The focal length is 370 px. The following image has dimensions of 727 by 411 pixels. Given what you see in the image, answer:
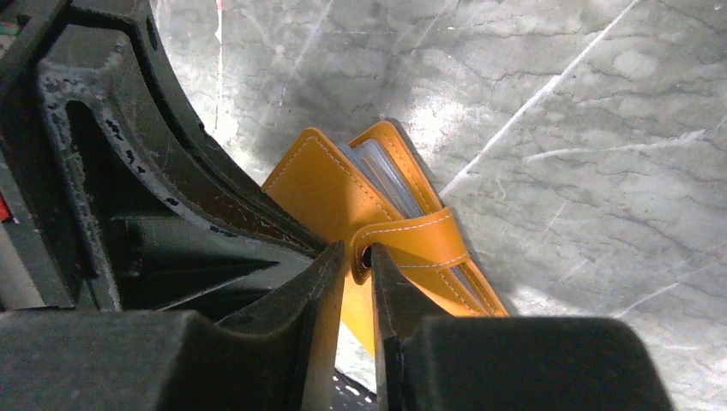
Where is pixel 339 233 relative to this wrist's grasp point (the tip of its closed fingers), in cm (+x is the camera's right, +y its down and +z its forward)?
(-0.7, -0.7, 0.3)

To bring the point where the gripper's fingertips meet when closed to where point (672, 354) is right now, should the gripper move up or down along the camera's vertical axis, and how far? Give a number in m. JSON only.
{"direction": "down", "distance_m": 0.035}

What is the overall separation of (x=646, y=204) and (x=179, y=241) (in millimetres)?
144

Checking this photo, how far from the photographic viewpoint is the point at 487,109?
125mm

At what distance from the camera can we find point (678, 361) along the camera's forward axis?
13.2 cm

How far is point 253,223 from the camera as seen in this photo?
11.6 centimetres

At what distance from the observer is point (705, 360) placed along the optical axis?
0.127 meters

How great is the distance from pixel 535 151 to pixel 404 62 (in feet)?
0.180

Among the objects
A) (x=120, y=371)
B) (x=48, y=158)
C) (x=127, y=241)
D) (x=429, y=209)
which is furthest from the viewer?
(x=429, y=209)

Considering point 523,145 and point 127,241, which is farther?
point 523,145

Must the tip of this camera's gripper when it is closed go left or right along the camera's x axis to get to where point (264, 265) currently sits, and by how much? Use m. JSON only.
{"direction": "left", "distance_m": 0.032}

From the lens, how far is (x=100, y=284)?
3.57 inches

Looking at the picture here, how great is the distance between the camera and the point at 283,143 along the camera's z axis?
0.173 metres

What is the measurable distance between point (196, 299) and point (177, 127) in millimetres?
66

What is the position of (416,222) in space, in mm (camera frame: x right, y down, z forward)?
(17, 7, 140)

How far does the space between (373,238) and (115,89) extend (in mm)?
99

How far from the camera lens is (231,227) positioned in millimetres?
105

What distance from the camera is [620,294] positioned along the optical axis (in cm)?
13.1

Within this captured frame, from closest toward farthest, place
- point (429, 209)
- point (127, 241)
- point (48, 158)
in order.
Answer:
point (48, 158)
point (127, 241)
point (429, 209)

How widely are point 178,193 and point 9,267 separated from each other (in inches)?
1.24

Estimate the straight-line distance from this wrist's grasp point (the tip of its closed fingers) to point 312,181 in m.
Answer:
0.033

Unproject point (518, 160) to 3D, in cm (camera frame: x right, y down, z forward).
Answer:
(5.1, -1.5, 12.8)

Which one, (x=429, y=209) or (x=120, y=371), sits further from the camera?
(x=429, y=209)

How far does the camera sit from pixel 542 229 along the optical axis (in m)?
0.134

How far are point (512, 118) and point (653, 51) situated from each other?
0.040 meters

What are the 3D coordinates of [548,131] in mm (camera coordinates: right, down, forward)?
(57, -23, 119)
